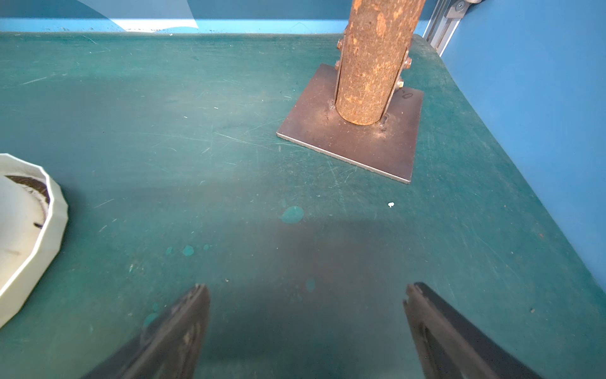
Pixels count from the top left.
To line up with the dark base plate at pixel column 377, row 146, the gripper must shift right.
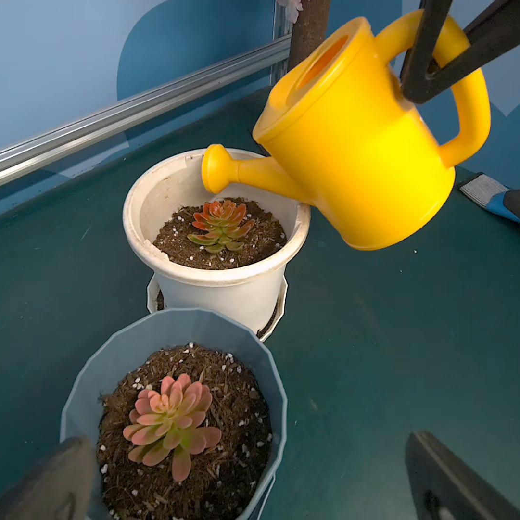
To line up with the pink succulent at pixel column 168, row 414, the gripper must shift left.
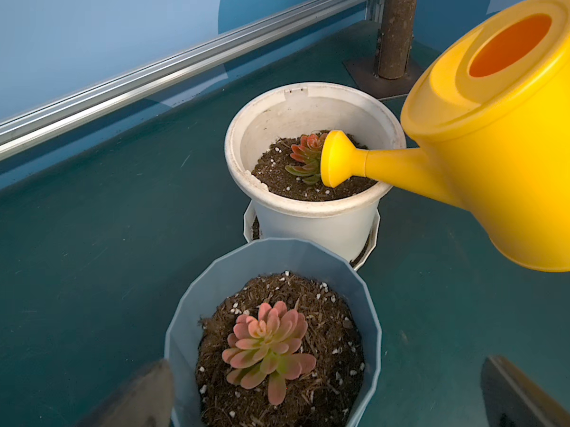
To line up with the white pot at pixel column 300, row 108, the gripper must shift left.
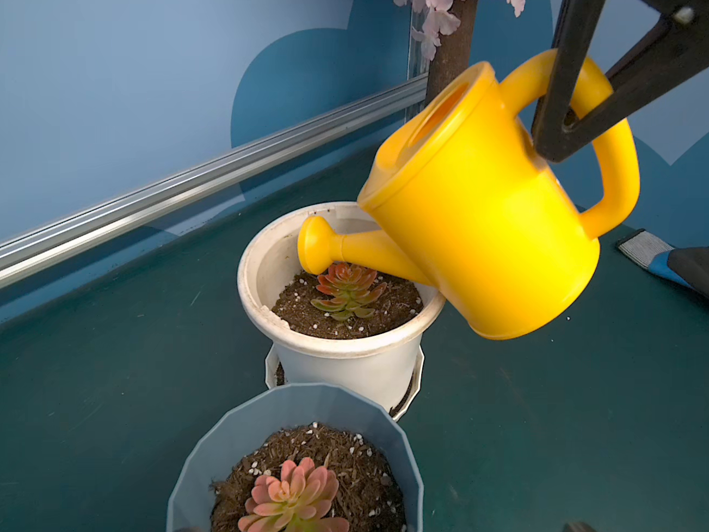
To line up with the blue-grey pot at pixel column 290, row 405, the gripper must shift left.
